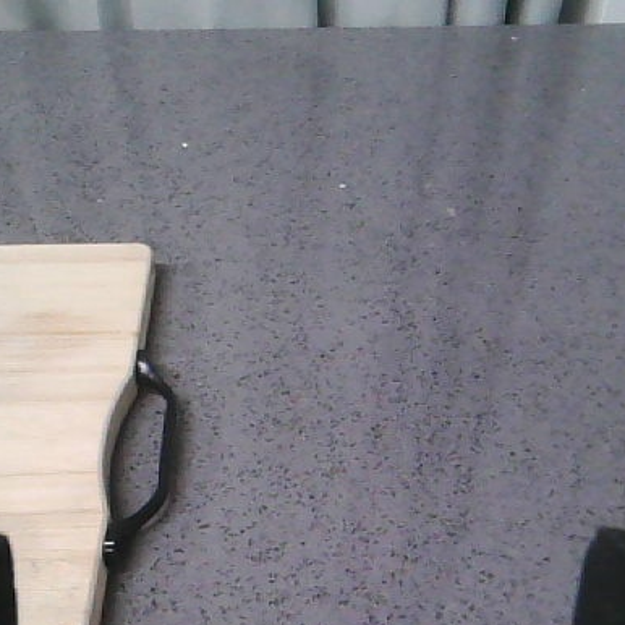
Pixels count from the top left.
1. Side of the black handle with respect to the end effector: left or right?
left
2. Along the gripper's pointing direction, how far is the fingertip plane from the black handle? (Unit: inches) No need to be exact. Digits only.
7
